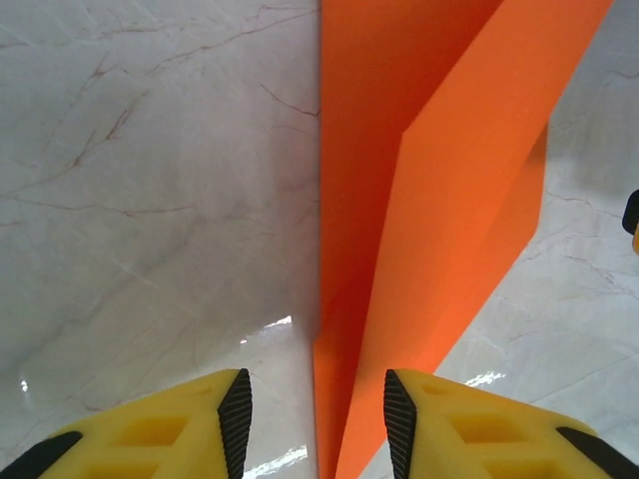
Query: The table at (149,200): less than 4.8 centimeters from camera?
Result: no
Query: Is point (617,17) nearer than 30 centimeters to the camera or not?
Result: yes
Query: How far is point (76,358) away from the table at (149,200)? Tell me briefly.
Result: 4.0 centimeters
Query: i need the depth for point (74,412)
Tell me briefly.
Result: About 9.1 centimeters from the camera.
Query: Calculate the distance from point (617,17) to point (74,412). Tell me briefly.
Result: 21.6 centimeters or so.
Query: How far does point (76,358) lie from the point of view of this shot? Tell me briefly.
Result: Close to 8.9 centimeters.
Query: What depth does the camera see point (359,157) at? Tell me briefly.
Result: 10.8 centimeters, roughly.
